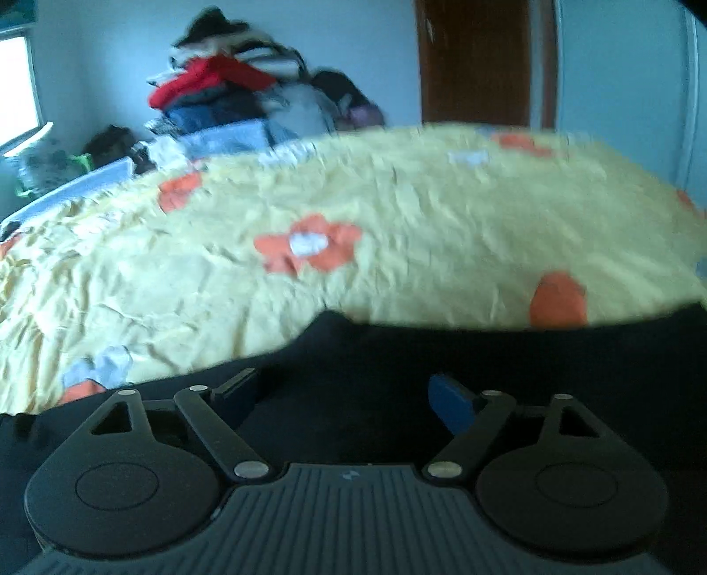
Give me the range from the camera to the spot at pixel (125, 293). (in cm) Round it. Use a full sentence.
The camera sees the spot at pixel (125, 293) at a depth of 25 centimetres.
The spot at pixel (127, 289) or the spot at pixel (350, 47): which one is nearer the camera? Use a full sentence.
Of the spot at pixel (350, 47) and the spot at pixel (127, 289), the one nearer the lens is the spot at pixel (127, 289).
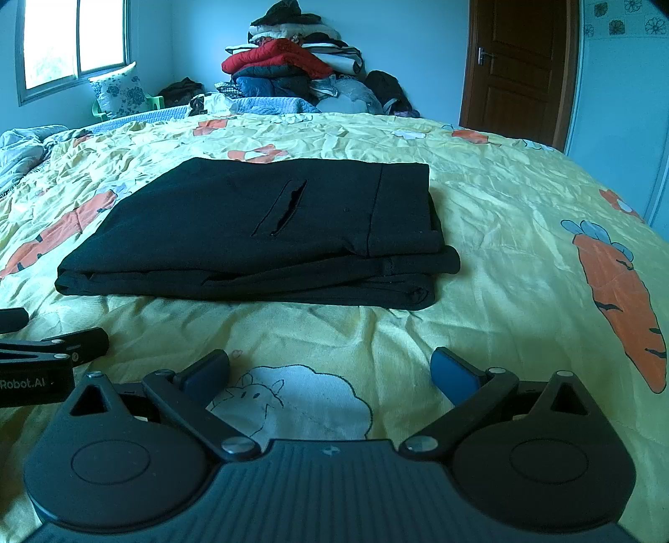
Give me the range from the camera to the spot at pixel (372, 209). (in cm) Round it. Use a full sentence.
The camera sees the spot at pixel (372, 209) at a depth of 20 centimetres.
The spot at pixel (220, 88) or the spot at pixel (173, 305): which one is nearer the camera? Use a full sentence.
Of the spot at pixel (173, 305) and the spot at pixel (220, 88), the one nearer the lens is the spot at pixel (173, 305).
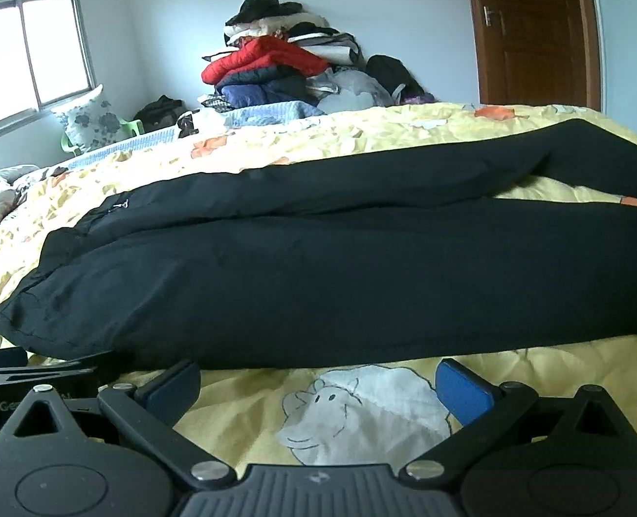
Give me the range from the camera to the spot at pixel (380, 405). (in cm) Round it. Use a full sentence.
The camera sees the spot at pixel (380, 405) at a depth of 15 centimetres.
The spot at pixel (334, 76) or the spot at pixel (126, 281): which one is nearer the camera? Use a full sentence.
Of the spot at pixel (126, 281) and the spot at pixel (334, 76), the one nearer the lens is the spot at pixel (126, 281).
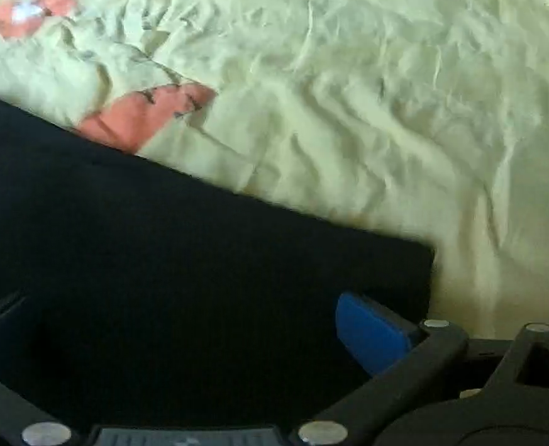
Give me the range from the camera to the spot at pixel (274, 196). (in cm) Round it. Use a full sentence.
The camera sees the spot at pixel (274, 196) at a depth of 19 centimetres.
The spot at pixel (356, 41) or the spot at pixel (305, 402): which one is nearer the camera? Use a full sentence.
Of the spot at pixel (305, 402) and the spot at pixel (356, 41), the one nearer the lens is the spot at pixel (305, 402).
